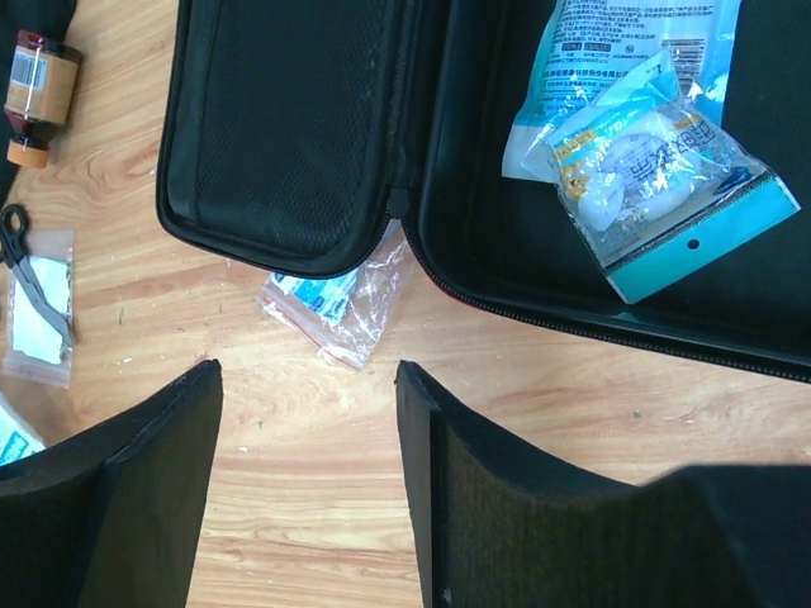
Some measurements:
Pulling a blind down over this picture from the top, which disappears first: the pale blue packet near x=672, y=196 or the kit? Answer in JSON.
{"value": "the kit"}
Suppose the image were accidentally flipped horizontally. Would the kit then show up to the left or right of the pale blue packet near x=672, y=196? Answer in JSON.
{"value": "right"}
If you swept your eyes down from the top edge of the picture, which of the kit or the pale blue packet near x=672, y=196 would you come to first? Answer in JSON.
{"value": "the kit"}
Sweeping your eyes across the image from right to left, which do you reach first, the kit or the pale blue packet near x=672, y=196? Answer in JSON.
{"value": "the pale blue packet"}
